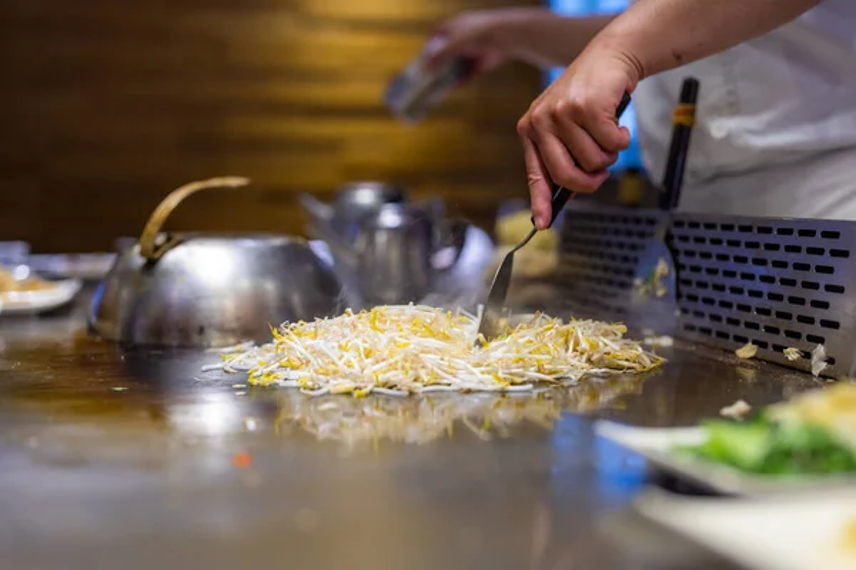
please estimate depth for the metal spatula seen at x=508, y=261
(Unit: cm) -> 126.6 cm.
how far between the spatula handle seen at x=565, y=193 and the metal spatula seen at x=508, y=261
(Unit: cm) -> 7.8 cm.
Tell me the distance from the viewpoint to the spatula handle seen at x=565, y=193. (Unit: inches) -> 48.9 in.
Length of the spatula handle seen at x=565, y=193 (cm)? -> 13.7 cm.
